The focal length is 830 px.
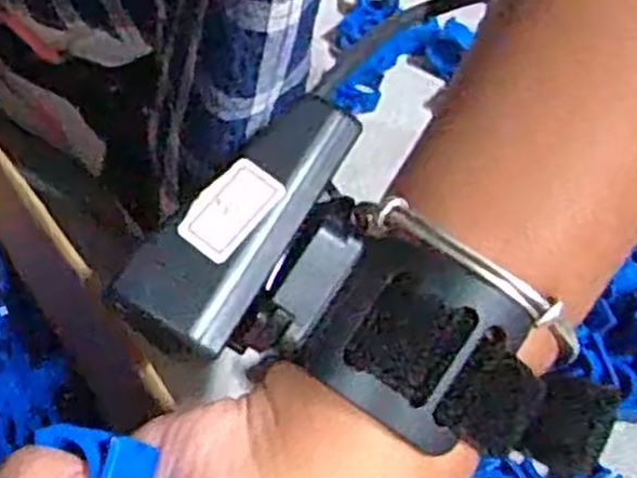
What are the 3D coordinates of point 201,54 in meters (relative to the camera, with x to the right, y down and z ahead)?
(-0.030, -0.046, 0.208)

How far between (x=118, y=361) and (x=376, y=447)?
0.598ft

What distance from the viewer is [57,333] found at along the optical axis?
0.333 m

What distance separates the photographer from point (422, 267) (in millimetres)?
176

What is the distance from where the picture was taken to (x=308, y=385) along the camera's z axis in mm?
183

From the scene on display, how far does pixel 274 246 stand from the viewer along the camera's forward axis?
0.193 meters

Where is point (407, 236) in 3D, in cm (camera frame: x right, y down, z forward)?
(1.8, 0.0, 18.2)

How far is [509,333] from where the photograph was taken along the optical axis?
17.4 cm

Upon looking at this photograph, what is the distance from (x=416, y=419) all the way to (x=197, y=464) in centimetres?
5.0

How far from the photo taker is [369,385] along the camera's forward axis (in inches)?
6.74

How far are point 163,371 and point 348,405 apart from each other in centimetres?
8.1

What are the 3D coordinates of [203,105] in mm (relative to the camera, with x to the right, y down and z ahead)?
(-31, -34, 214)

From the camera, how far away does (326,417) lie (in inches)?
6.92

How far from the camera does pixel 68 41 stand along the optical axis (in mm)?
337

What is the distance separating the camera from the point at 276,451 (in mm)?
177
